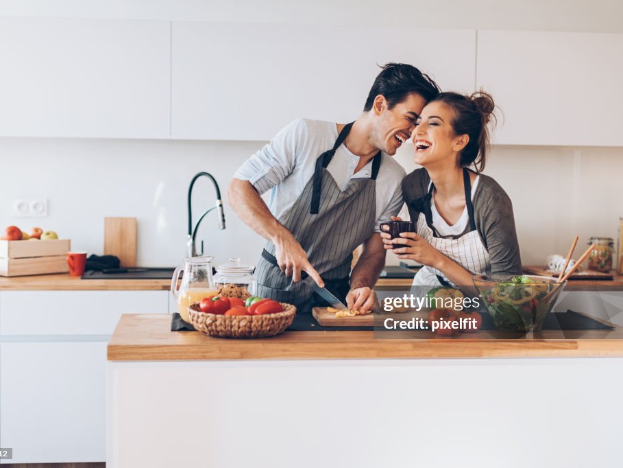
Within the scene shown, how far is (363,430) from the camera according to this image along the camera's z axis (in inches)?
65.9

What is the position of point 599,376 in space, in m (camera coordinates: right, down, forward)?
(0.76, 0.38, 1.72)

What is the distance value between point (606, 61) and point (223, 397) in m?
2.71

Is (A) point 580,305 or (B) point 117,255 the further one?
(B) point 117,255

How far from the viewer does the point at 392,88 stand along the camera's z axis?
236 cm

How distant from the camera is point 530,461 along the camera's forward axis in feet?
5.64

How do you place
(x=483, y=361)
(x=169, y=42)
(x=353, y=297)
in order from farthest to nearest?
(x=169, y=42) → (x=353, y=297) → (x=483, y=361)

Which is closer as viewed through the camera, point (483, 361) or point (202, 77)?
point (483, 361)

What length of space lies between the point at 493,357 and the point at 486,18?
2.49 m

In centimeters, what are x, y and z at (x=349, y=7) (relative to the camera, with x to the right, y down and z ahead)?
(20, -123, 353)

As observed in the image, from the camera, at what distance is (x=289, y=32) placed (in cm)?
316

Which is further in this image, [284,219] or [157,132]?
[157,132]

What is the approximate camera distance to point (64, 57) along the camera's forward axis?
3070 millimetres

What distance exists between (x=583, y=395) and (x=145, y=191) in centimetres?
255

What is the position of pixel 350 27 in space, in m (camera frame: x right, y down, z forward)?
(0.19, -1.01, 3.19)

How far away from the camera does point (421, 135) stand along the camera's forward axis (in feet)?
7.52

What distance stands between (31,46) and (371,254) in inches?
75.5

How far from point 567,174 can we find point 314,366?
263cm

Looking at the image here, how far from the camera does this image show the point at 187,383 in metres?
1.62

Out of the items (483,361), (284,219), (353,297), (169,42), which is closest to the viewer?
(483,361)

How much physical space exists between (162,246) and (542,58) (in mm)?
2222

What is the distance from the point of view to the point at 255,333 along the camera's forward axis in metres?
1.67

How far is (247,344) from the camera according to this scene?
1.65 meters
